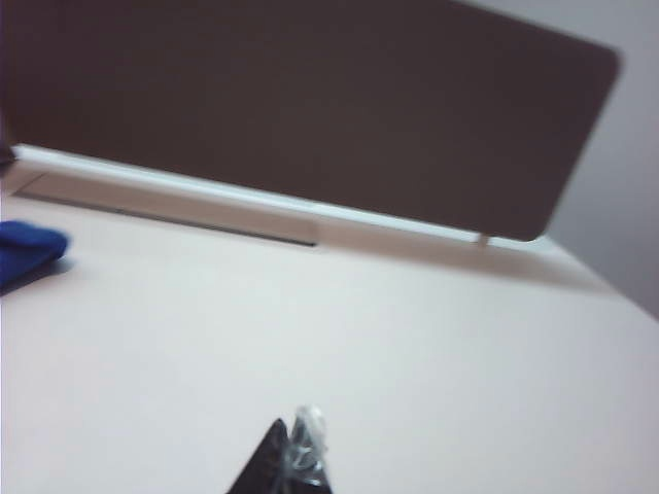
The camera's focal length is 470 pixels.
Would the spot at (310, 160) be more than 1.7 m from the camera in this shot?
No.

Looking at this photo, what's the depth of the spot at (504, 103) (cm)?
71.4 cm.

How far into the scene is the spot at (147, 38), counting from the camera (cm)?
62.0 cm.

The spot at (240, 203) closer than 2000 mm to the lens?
Yes.

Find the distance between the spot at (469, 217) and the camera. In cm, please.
79.7 cm.

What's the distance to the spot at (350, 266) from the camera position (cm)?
60.9 cm.

